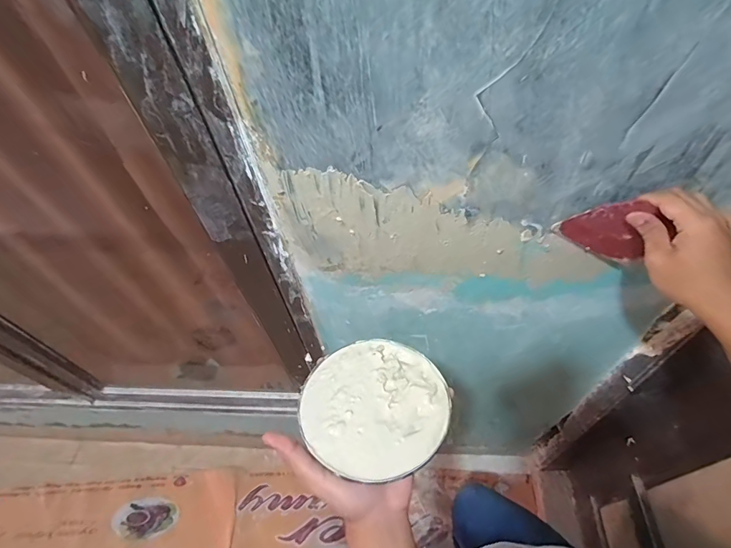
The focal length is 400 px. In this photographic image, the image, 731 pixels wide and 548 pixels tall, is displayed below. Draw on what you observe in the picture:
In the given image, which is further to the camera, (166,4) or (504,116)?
(504,116)

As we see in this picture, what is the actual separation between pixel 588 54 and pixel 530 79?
1.86 inches

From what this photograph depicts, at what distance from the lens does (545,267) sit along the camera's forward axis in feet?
1.870

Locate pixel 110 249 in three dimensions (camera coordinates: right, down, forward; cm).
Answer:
(-69.9, -6.8, 110.9)

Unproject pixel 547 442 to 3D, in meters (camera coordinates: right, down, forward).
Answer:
(0.530, 0.491, 1.175)

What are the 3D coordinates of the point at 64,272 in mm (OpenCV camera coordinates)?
(-769, -3, 1031)

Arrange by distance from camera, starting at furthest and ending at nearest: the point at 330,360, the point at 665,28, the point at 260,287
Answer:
1. the point at 260,287
2. the point at 330,360
3. the point at 665,28

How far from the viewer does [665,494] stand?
79.0 centimetres

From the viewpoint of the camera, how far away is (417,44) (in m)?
0.347

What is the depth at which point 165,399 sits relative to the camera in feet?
3.715

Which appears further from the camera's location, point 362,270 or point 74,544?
point 74,544

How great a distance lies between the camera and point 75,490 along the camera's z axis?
1.391m

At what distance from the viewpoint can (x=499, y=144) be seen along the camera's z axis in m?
0.421

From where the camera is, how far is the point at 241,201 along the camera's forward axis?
52.0 cm

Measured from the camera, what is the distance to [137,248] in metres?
0.943

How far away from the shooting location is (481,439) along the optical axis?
47.46 inches

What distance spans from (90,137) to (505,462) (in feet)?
4.964

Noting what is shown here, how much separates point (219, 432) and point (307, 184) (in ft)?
3.973

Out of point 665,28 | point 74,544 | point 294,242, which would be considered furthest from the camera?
point 74,544

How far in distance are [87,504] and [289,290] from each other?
130.7cm

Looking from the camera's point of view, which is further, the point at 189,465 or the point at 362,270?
the point at 189,465

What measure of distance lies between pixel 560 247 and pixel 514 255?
5.9 cm

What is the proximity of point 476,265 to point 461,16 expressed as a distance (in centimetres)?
32.7
